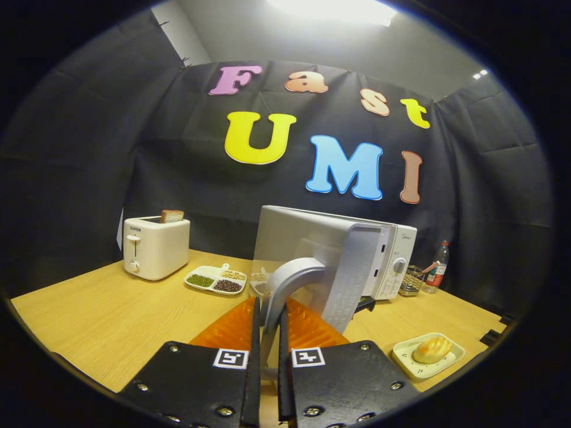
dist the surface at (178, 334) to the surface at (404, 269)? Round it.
52 centimeters
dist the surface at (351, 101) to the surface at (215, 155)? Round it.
75 centimeters
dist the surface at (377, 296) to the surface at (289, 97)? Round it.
99 centimeters
